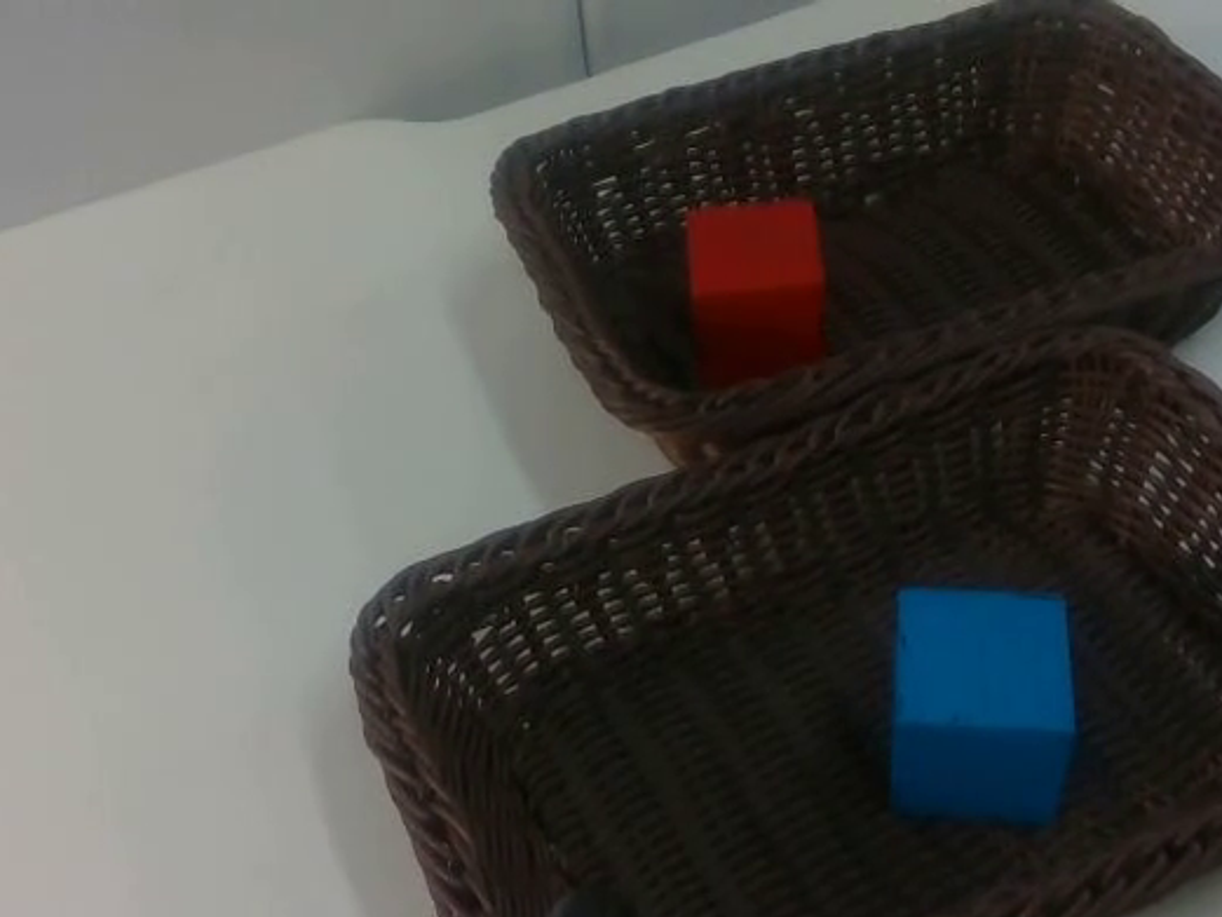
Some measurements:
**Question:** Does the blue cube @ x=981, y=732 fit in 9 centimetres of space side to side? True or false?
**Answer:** True.

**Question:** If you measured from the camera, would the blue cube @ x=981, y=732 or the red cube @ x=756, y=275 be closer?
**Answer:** The nearer one is the blue cube.

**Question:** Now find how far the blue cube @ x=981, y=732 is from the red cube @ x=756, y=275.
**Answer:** Roughly 20.6 centimetres in a straight line.

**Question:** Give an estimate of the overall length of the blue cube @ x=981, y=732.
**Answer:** around 6.9 centimetres

